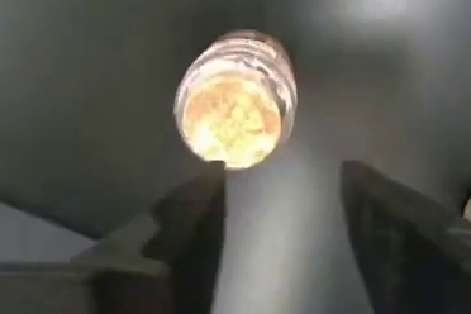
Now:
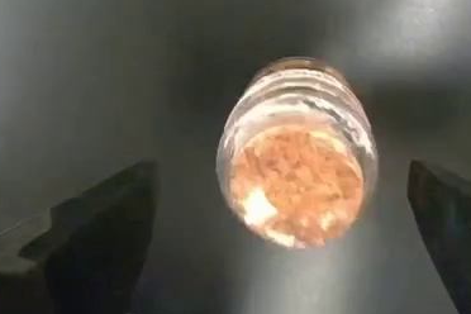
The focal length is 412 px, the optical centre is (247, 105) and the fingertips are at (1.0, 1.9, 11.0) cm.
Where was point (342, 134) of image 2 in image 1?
[268, 86]
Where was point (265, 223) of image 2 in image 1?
[208, 149]
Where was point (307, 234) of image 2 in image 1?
[238, 158]
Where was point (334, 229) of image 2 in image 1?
[258, 155]
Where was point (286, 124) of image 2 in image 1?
[227, 76]
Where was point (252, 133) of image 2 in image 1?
[202, 81]
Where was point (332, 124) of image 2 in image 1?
[261, 79]
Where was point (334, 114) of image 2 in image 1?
[264, 72]
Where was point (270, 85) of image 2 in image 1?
[219, 48]
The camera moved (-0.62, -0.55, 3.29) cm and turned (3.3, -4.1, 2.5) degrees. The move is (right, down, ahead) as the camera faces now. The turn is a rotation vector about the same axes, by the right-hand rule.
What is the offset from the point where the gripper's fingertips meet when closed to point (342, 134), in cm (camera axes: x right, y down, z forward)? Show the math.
In image 1: (268, 86)
Lens distortion: small
With the camera's turn undone = (268, 86) rotated by (-3.3, 4.1, -2.5) degrees = (297, 108)
Parallax in x = 297 - 342 = -45 px
Pixels from centre = 297 - 247 = 50 px
Depth = (focal length × move right - pixels from centre × move ahead) / parallax = (412 × (-0.62) - 50 × 3.29) / (-45) = (-255.44 - 164.5) / (-45) = -419.94 / (-45) = 9.3 cm
Right of the camera = (x - centre x) × depth / focal length = (342 - 247) × 9.3 / 412 = 2.1 cm
Down from the camera = (y - centre y) × depth / focal length = (134 - 105) × 9.3 / 412 = 0.7 cm
Offset = (right, down, depth) - fingertips = (2.1, 0.7, 9.3) - (1.0, 1.9, 11.0) = (1.1, -1.2, -1.7) cm
Is that point where the fingertips would close? maybe
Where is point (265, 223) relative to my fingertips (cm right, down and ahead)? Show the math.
In image 1: (208, 149)
Lens distortion: small
With the camera's turn undone = (208, 149) rotated by (-3.3, 4.1, -2.5) degrees = (240, 174)
Parallax in y = 174 - 223 = -49 px
Pixels from centre = 174 - 105 = 69 px
Depth = (focal length × move down - pixels from centre × move ahead) / parallax = (412 × (-0.55) - 69 × 3.29) / (-49) = (-226.6 - 227.01) / (-49) = -453.61 / (-49) = 9.3 cm
Right of the camera = (x - centre x) × depth / focal length = (265 - 247) × 9.3 / 412 = 0.4 cm
Down from the camera = (y - centre y) × depth / focal length = (223 - 105) × 9.3 / 412 = 2.7 cm
Offset = (right, down, depth) - fingertips = (0.4, 2.7, 9.3) - (1.0, 1.9, 11.0) = (-0.6, 0.8, -1.7) cm
Is that point where the fingertips would close? yes
